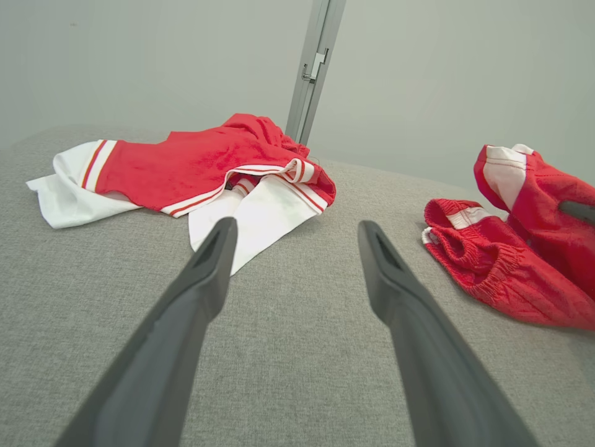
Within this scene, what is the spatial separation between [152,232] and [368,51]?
0.618 m

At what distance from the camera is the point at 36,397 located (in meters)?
0.151

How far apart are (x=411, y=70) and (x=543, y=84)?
0.330 metres

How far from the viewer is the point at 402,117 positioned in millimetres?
742

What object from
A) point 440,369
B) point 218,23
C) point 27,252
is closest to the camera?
point 440,369

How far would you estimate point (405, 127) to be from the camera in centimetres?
75.7

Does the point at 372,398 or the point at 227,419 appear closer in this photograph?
the point at 227,419

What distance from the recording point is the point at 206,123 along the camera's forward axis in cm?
70.5

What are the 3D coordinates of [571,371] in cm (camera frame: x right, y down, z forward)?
(22.5, 12.2, 24.9)

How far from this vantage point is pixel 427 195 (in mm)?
445

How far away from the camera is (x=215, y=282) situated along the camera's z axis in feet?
0.270

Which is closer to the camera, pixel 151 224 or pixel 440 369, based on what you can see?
pixel 440 369

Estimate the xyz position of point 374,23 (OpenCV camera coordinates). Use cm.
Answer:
(16.0, -41.8, 62.1)

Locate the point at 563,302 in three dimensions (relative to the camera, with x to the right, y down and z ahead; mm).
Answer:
(226, 67, 260)

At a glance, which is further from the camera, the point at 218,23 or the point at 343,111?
the point at 343,111

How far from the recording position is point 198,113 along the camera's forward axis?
68.9cm

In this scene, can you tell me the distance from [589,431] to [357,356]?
0.182m

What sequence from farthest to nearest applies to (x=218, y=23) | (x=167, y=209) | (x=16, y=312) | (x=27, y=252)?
(x=218, y=23) > (x=167, y=209) > (x=27, y=252) > (x=16, y=312)

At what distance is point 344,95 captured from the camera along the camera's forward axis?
701 mm

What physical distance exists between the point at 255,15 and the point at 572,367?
71.0 centimetres

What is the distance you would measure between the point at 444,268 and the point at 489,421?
0.274 metres

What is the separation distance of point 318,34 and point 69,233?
1.992ft

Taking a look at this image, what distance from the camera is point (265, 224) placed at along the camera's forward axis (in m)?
0.272
